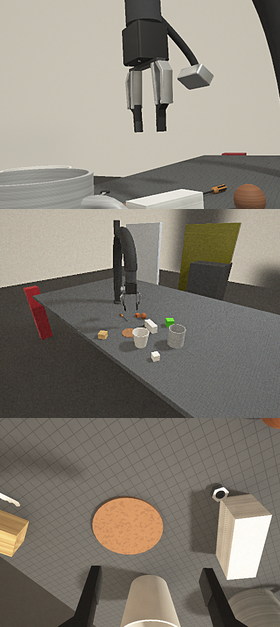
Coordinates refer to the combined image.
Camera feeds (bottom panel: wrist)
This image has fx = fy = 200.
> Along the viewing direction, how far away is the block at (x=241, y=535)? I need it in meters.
Approximately 0.204 m.
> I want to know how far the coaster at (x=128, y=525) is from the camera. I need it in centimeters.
Approximately 24.8 cm.
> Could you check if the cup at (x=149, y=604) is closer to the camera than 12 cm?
No.
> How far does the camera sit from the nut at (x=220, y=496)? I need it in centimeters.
Approximately 22.3 cm.
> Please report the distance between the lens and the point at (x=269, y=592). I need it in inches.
Approximately 12.6 in.
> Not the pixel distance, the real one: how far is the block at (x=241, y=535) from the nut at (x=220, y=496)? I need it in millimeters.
Approximately 50 mm.
